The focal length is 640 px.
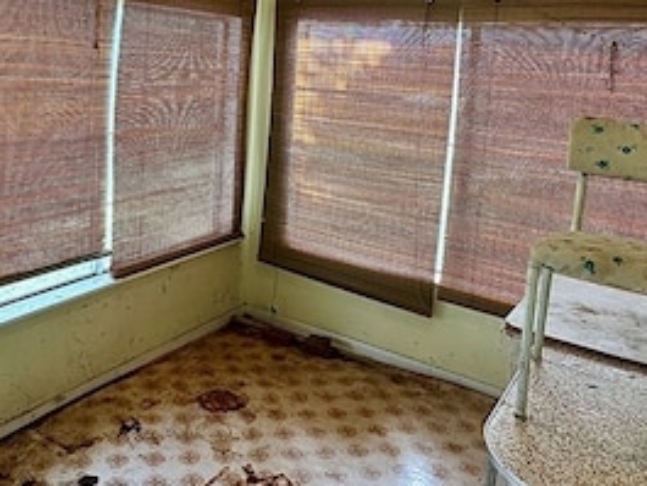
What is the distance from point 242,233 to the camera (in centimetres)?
415

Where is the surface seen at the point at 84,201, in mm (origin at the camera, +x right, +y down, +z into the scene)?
(-1122, -199, 2857)

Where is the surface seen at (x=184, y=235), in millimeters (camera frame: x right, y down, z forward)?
(-809, -61, 3606)

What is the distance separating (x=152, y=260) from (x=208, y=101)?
0.93 m

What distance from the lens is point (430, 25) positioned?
331 cm

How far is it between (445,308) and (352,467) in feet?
3.50

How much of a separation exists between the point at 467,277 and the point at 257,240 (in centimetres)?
132

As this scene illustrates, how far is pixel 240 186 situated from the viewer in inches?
156

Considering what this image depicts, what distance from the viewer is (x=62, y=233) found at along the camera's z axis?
2782 millimetres

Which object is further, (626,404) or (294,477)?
(294,477)

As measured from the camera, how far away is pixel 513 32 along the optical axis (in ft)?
10.3

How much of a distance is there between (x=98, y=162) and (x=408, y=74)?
1.69 m

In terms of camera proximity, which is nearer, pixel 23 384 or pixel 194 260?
pixel 23 384

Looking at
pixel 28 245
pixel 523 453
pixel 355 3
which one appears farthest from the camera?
pixel 355 3

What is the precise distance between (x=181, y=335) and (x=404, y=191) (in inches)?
60.3

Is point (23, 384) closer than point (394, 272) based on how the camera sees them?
Yes

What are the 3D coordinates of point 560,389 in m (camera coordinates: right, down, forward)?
(0.60, 0.35, 1.91)

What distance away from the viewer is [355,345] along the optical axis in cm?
402

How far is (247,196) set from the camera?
4110 millimetres

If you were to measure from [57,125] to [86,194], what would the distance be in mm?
382

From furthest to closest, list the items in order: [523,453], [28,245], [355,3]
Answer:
[355,3], [28,245], [523,453]

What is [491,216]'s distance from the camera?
11.2 ft

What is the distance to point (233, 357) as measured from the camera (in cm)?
381
